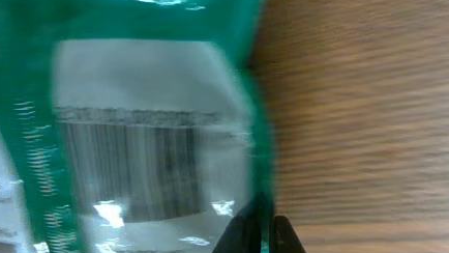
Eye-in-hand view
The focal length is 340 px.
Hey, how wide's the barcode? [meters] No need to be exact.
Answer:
0.04
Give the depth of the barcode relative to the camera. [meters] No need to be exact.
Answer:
0.09
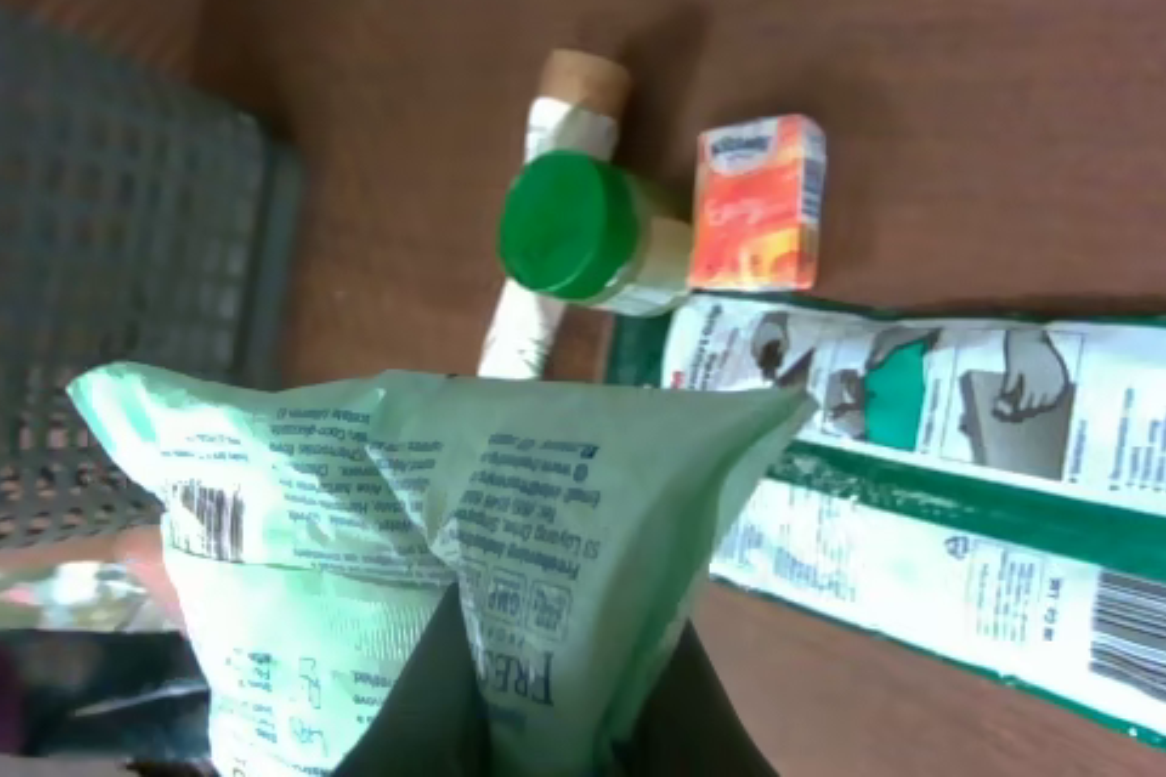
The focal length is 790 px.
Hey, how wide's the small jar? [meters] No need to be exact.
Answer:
0.09
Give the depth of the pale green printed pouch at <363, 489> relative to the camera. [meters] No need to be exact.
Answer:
0.10
